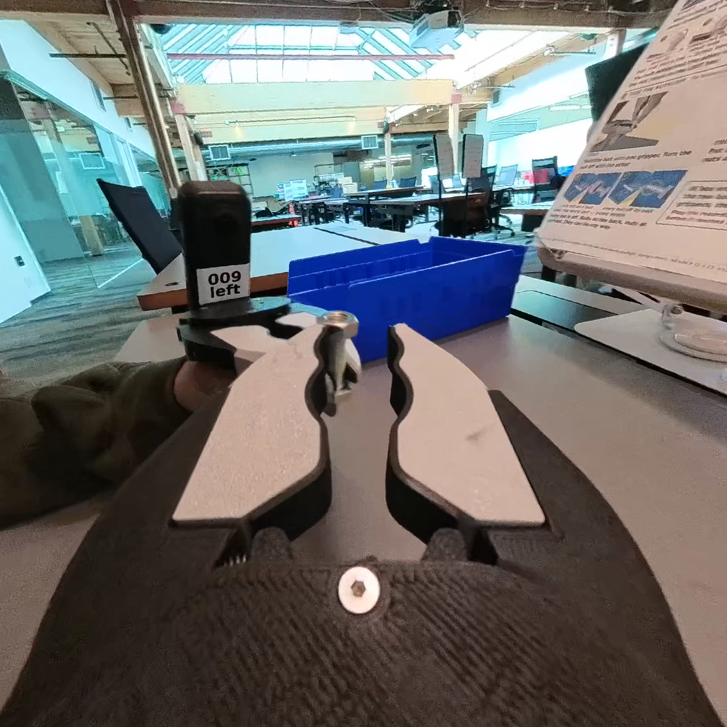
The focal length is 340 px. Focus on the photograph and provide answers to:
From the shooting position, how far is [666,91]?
33.5cm

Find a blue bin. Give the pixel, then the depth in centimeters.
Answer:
[415,290], 40.3 centimeters

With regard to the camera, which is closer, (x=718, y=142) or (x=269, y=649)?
(x=269, y=649)

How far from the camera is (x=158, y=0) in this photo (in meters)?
3.583

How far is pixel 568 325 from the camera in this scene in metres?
0.470

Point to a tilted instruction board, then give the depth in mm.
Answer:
[681,161], 305 mm

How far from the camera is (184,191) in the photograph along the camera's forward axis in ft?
0.675

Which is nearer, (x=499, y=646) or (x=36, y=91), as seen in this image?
(x=499, y=646)

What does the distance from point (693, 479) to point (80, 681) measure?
12.55 inches

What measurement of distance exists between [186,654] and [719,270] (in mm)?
373

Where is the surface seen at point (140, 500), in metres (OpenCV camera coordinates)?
(-0.042, 0.026, 0.066)

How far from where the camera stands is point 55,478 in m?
0.255

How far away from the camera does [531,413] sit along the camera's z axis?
1.017 ft

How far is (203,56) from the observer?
4754 mm

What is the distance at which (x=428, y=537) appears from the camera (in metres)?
0.075

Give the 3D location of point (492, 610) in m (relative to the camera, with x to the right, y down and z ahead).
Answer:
(0.018, 0.034, 0.050)

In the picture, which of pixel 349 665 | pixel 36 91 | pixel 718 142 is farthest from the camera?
pixel 36 91

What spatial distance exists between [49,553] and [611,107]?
2.174 ft

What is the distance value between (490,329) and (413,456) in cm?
44.8
